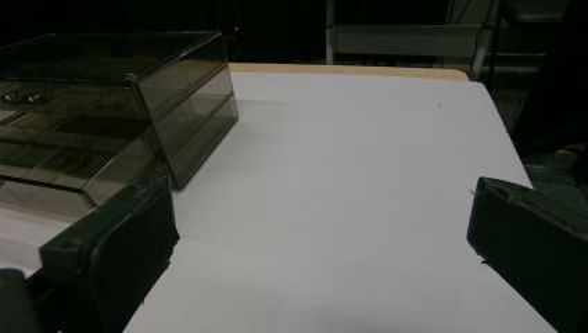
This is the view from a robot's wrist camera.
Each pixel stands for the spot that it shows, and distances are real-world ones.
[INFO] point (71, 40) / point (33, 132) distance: 5 inches.
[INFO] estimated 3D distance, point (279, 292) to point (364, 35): 64 inches.
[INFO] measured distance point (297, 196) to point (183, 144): 4 inches.
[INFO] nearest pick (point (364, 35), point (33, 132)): Point (33, 132).
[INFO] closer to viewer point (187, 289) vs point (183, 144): Point (187, 289).
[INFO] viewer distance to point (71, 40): 13 inches.
